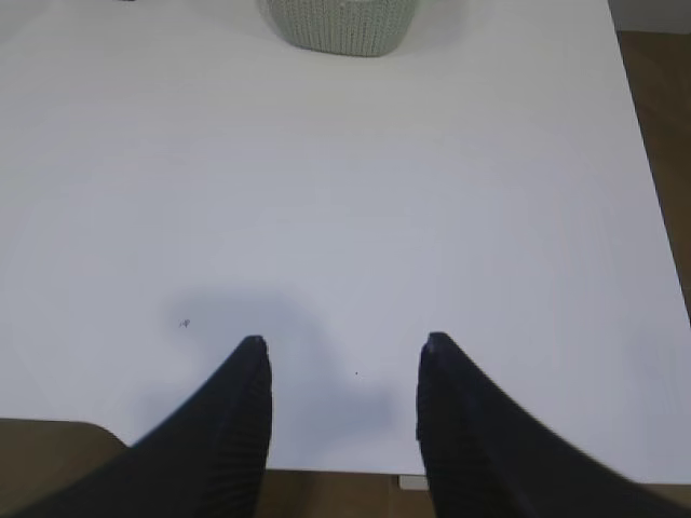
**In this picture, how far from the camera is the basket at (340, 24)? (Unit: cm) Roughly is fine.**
47

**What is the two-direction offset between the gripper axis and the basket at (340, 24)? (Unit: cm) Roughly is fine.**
right by 1 / up by 5

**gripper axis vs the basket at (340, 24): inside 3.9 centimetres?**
No

